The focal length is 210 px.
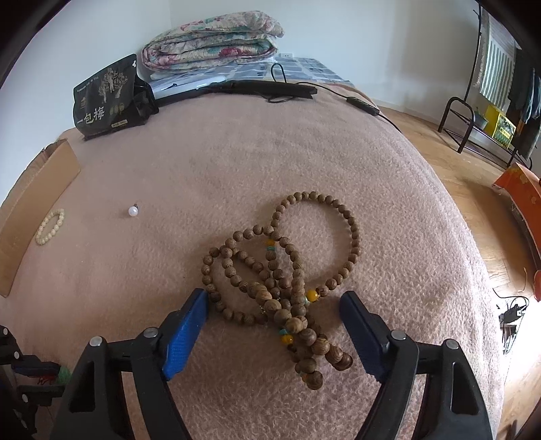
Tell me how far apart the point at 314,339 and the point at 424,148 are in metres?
1.347

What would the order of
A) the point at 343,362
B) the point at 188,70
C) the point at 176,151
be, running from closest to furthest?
the point at 343,362 → the point at 176,151 → the point at 188,70

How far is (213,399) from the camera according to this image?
81 mm

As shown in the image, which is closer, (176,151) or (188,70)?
(176,151)

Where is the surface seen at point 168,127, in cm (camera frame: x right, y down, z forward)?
(-16.3, -17.0, 26.6)

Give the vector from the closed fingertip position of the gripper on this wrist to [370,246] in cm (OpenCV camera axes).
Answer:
(6.8, -2.8, 0.6)

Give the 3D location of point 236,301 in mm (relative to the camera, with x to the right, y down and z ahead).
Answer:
(-20, 38, 114)

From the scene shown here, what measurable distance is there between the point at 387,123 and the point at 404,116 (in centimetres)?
150.5

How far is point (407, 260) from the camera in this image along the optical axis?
0.127m

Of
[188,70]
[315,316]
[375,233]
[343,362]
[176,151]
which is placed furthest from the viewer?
[188,70]

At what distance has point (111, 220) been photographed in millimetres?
152

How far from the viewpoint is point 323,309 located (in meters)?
0.111

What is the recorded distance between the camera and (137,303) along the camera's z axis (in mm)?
111

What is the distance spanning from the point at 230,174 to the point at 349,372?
0.577 ft

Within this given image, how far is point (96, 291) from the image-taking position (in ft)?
0.369

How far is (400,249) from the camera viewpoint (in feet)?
0.437

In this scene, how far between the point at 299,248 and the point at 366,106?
1.110 ft

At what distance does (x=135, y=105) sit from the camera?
0.265m

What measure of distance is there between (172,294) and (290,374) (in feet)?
0.275

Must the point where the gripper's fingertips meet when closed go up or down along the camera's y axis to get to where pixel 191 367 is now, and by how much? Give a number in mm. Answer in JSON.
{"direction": "down", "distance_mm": 36}

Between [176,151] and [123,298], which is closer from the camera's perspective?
[123,298]

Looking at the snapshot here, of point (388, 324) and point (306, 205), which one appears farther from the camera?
point (306, 205)

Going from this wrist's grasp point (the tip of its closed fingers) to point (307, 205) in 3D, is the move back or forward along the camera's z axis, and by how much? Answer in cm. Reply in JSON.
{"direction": "forward", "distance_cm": 2.8}

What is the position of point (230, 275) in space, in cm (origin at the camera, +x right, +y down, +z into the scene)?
(-2.3, 2.3, 11.7)

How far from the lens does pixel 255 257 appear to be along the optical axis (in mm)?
129

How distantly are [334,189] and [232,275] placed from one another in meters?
0.110

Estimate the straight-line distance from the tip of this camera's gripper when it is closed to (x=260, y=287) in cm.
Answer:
4.2
